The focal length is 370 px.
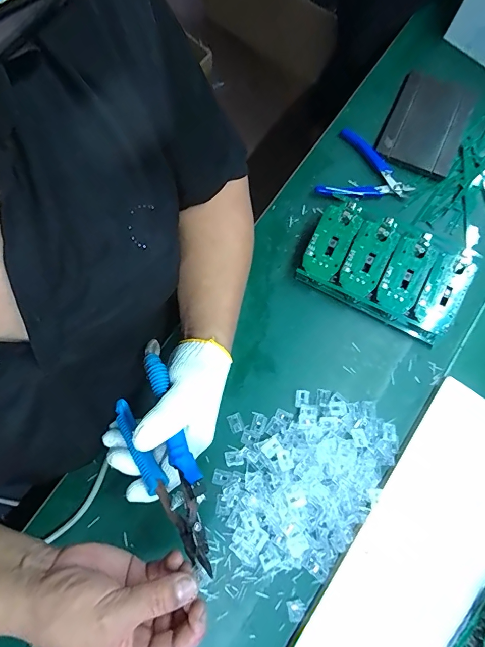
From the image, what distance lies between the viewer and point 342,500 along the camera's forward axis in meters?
0.401

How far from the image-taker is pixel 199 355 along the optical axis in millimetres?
360

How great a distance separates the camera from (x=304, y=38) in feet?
3.033

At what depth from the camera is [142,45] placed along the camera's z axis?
0.232 m

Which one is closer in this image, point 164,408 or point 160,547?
point 164,408

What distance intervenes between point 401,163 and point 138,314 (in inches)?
15.38

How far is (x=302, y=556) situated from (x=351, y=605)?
0.094 metres

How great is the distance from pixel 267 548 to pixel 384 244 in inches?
14.24

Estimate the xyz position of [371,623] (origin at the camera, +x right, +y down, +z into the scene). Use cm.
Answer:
(14.1, 32.8, 40.8)

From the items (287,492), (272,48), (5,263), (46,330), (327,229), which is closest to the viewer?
(5,263)

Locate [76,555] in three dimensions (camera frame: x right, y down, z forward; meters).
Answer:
(-0.137, 0.191, 0.306)

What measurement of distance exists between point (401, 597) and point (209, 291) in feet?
1.318

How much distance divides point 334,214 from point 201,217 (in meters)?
0.162

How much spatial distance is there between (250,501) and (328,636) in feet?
0.552

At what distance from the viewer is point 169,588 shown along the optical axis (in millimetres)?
286

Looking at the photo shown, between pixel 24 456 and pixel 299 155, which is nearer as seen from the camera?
pixel 24 456

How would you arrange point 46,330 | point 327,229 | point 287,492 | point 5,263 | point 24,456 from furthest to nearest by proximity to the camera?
point 327,229 > point 287,492 > point 24,456 > point 46,330 > point 5,263

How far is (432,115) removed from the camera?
0.497m

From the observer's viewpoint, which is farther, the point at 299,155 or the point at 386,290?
the point at 299,155

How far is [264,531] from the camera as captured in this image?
0.397 meters

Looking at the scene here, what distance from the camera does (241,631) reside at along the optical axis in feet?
1.269

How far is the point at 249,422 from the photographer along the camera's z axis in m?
0.432

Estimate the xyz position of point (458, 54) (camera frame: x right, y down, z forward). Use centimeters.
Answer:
(30.7, -38.2, 53.9)
